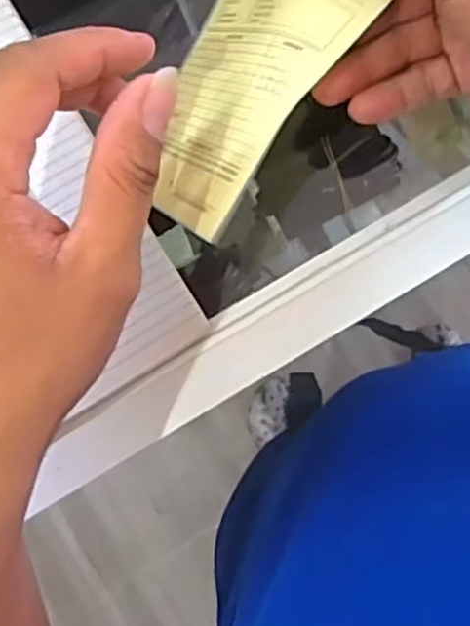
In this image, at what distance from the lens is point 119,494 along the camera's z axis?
139.4 centimetres

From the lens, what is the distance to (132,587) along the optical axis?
4.581ft

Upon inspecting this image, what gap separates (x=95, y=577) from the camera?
1393 mm

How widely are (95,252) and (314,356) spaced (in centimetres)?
118.9

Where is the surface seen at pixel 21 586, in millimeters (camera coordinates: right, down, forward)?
(-74, 96, 274)

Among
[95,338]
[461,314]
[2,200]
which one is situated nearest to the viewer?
[2,200]

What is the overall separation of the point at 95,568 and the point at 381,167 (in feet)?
3.56

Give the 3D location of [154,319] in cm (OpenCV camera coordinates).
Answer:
(-3.7, 0.2, 35.1)

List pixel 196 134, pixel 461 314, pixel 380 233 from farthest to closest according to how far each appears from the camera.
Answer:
pixel 461 314
pixel 380 233
pixel 196 134

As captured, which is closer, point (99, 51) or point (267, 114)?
point (99, 51)

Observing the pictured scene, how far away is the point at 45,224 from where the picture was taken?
0.22m

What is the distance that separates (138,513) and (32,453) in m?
1.21

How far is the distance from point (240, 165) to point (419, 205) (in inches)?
5.01

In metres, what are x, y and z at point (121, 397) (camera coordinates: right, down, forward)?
(-0.052, 0.039, 0.351)

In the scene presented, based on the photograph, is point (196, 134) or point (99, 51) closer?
point (99, 51)

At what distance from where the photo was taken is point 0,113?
209 mm

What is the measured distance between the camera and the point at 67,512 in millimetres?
1381

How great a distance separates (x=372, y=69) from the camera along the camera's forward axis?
285 mm

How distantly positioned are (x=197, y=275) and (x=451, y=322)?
0.92 metres

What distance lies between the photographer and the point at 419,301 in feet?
4.58

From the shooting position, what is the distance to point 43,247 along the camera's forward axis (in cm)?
21.8

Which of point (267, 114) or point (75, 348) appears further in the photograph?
point (267, 114)

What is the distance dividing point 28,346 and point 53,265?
0.03 metres
